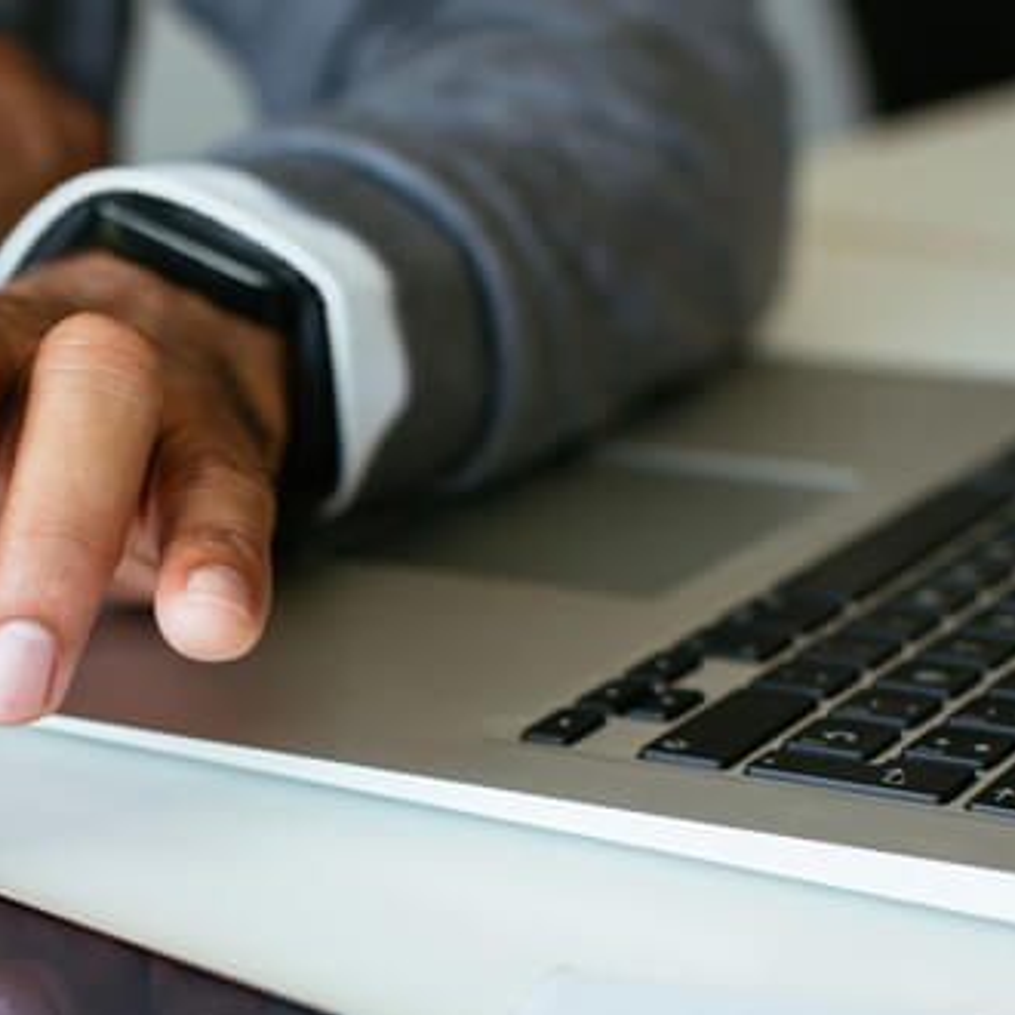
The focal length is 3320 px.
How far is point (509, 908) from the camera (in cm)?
54.0
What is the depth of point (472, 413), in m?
0.73
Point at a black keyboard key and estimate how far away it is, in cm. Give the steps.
Position in the image: (899, 542)
Edge pixels: (785, 589), (1004, 490)
Span in the image = sqrt((1004 - 785)^2 + (589 - 490)^2) = 240 px
Real span: about 4.9 cm
Depth = focal length * real span / span in the image = 3320 * 4.9 / 240 = 67.8 cm
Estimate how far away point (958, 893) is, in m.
0.52
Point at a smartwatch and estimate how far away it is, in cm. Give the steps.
Position in the image: (235, 293)
Edge pixels: (118, 195), (339, 481)
Span in the image = sqrt((339 - 118)^2 + (481 - 195)^2) = 361 px
Real span: about 7.3 cm
Depth = focal length * real span / span in the image = 3320 * 7.3 / 361 = 67.1 cm
